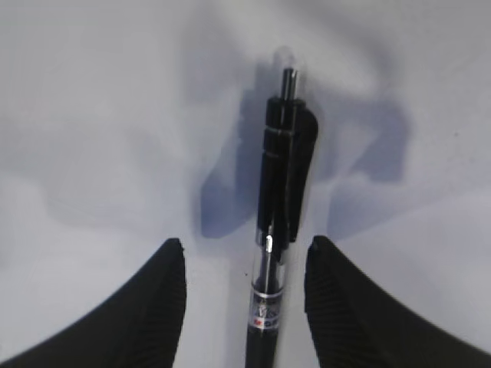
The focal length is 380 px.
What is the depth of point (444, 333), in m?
0.069
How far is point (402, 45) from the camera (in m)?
0.109
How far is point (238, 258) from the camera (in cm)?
13.9
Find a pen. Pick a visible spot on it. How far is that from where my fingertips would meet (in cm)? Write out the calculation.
Where the fingertips would meet: at (243, 248), depth ≈ 12.1 cm
Pen: at (278, 231), depth ≈ 12.3 cm
Forward = object depth - fingertip depth = 12.3 - 12.1 = 0.2 cm
Right of the fingertips ≈ 1.1 cm
Down from the fingertips ≈ -0.5 cm
Distance = sqrt(forward^2 + right^2 + down^2) = sqrt(0.2^2 + 1.1^2 + (-0.5)^2) = 1.2 cm
